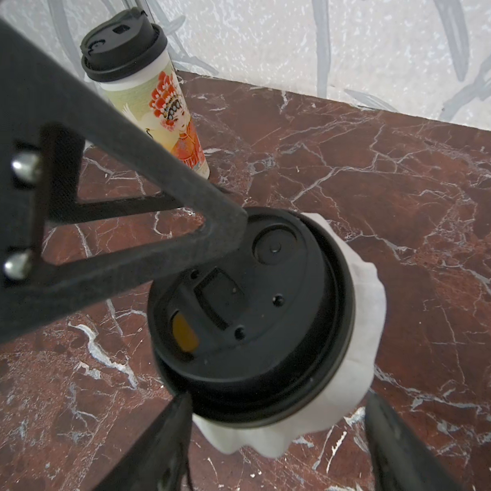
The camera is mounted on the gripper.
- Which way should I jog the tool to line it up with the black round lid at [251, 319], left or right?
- left
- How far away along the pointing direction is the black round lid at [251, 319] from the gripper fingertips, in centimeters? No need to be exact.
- 2 cm
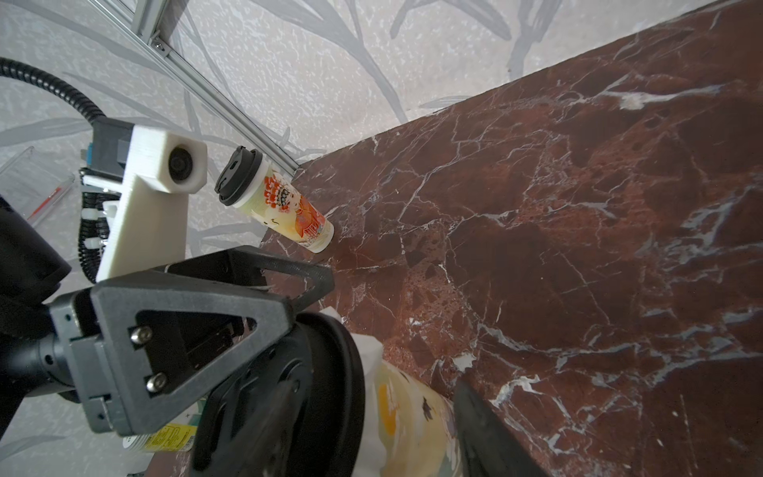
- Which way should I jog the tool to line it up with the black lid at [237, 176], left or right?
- left
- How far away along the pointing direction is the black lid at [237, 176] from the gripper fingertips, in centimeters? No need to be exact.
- 30 cm
